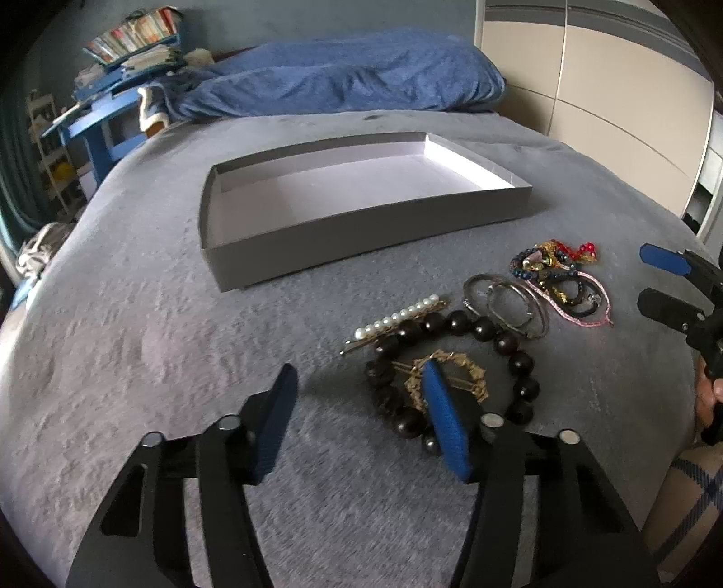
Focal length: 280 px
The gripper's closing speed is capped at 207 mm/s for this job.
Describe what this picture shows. A gripper with blue-tipped fingers is over a bed with a gray cover, where an open box and several pieces of jewelry and hair accessories lie, with a second gripper at the right edge.
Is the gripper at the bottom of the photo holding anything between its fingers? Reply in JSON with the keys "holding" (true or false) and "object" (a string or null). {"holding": false, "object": null}
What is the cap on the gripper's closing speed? The closing speed is capped at 207 mm/s.
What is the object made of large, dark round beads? It is a beaded bracelet.
please estimate depth for the empty gray box at pixel (362, 235)
Reply in plain English. Its depth is about 180 mm.
